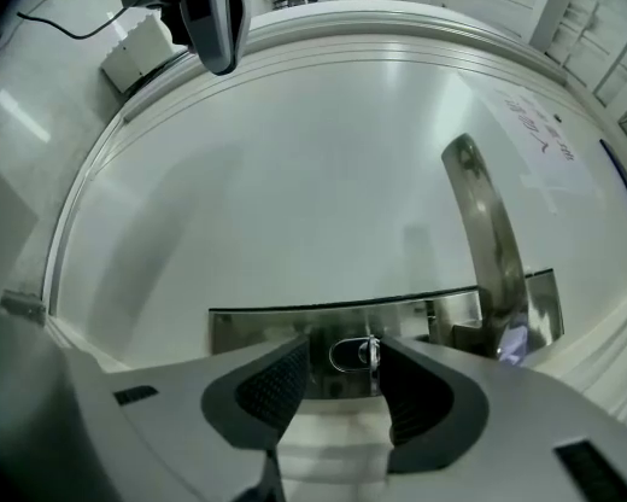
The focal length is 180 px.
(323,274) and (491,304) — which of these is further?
(323,274)

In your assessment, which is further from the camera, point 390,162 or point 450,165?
point 390,162

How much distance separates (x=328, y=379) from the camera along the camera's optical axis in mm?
125

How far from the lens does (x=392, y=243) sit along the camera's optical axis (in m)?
0.146

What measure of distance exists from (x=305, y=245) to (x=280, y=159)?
4.48 inches

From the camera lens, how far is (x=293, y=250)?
0.164m

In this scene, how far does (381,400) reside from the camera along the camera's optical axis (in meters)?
0.105

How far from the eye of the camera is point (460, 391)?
41mm

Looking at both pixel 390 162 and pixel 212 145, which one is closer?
pixel 390 162

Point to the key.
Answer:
(371, 351)

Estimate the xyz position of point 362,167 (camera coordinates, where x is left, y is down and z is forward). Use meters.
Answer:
(-0.049, -0.088, 0.176)

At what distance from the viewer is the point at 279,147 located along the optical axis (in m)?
0.210

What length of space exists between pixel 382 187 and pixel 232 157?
0.197 m

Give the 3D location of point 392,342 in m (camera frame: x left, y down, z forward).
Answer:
(-0.045, 0.054, 0.094)

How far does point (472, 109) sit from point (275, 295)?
378 millimetres

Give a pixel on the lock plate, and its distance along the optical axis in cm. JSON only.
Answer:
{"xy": [262, 326], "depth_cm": 14.3}

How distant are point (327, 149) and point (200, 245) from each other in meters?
0.178

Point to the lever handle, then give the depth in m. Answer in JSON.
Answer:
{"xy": [490, 231], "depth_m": 0.069}

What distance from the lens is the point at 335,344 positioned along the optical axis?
13.1 centimetres

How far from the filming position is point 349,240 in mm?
156
